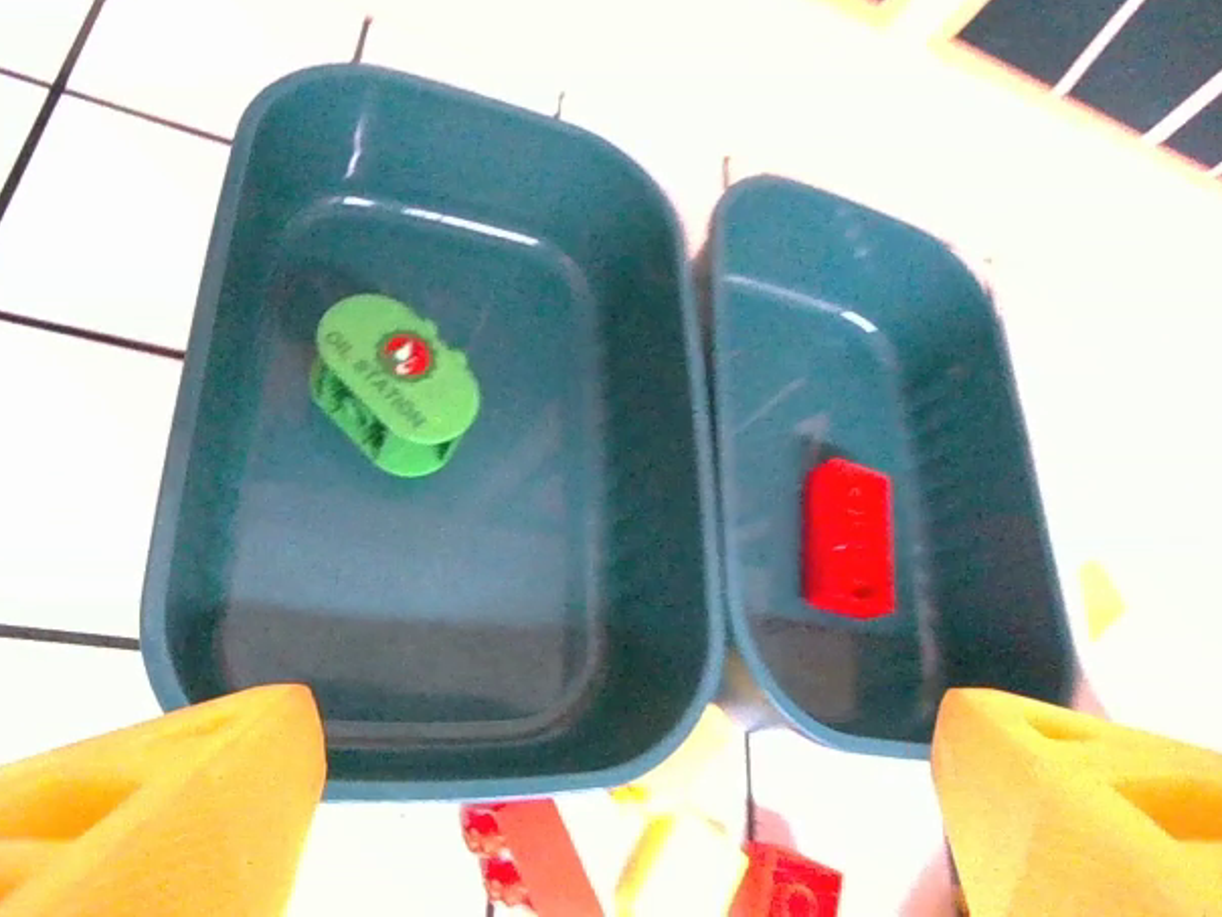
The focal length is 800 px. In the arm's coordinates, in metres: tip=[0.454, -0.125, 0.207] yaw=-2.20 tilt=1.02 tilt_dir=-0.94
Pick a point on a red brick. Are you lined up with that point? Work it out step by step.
Red brick: at (846, 533)
Spot straight below the gripper: (392, 794)
Offset right in the picture ≈ 0.190 m
Offset up in the picture ≈ 0.112 m
Picture right, in the arm's axes = (cos(yaw), sin(yaw)) = (cos(-2.20), sin(-2.20)) = (-0.589, -0.808)
Picture up, in the arm's axes = (-sin(yaw), cos(yaw)) = (0.808, -0.589)
Move = offset right * picture right + offset up * picture up = 0.190 * (-0.589, -0.808) + 0.112 * (0.808, -0.589) = (-0.021, -0.219) m
Goal = tip + move = (0.454, -0.125) + (-0.021, -0.219) = (0.433, -0.344) m
Distance to move = sqrt((-0.021)^2 + (-0.219)^2) = 0.220 m
Lined up (within 0.02 m)? 0.220 >= 0.02, so no
